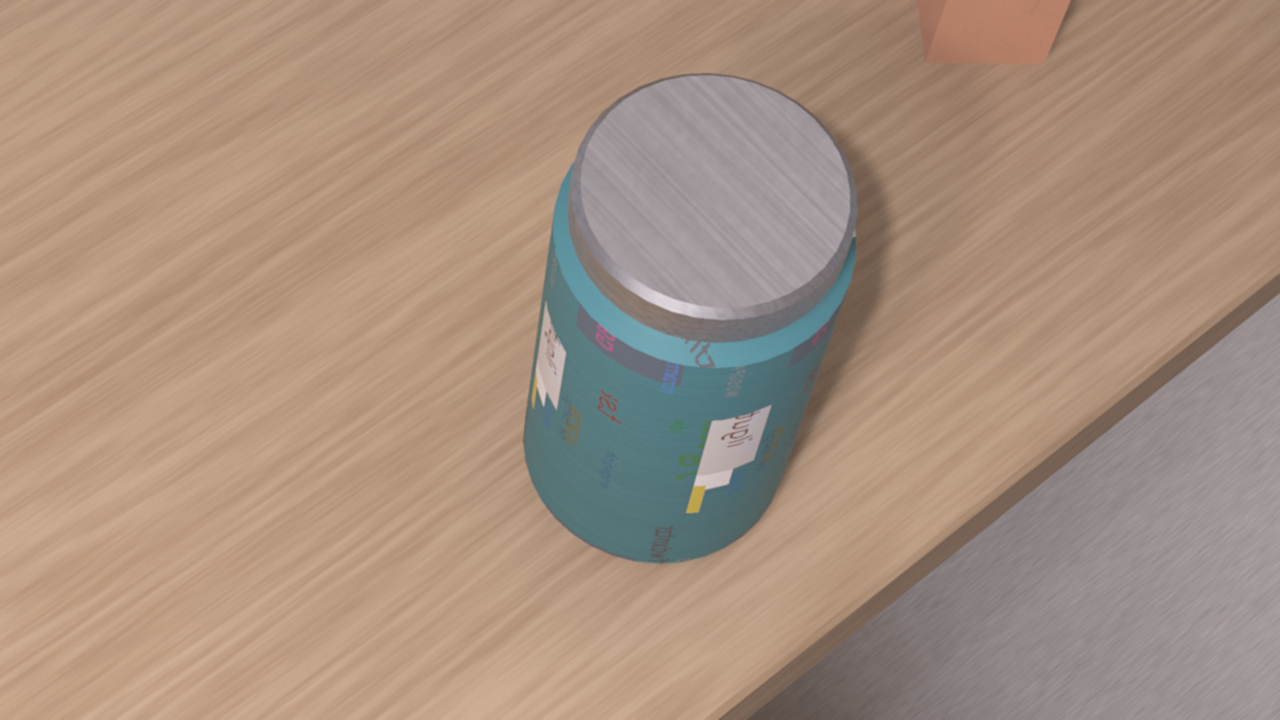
Prompt: Quick one: depth of the jar at (685, 314)?
a: 901 millimeters
b: 249 millimeters
c: 587 millimeters
d: 382 millimeters
Response: c: 587 millimeters

Prompt: Is the spot at (826, 717) located more distant from the camera compared to the spot at (234, 279)?
a: Yes
b: No
Response: a: Yes

Prompt: So how far away from us is the spot at (532, 279) in this picture?
a: 746 millimeters
b: 203 millimeters
c: 389 millimeters
Response: a: 746 millimeters

Prompt: Not the pixel distance, the real one: how far is the jar at (685, 314) from the spot at (532, 279)?
a: 76 millimeters
b: 244 millimeters
c: 112 millimeters
d: 165 millimeters
Response: d: 165 millimeters

Prompt: How much farther from the camera is the spot at (836, 335) than the spot at (770, 335)?
a: 242 millimeters
b: 52 millimeters
c: 145 millimeters
d: 87 millimeters
Response: c: 145 millimeters

Prompt: So how far away from us is the spot at (669, 63) in this picture?
a: 471 millimeters
b: 282 millimeters
c: 786 millimeters
d: 169 millimeters
Response: c: 786 millimeters

Prompt: Estimate how far from the lens the spot at (814, 238) is.
a: 597 millimeters
b: 2752 millimeters
c: 1282 millimeters
Response: a: 597 millimeters

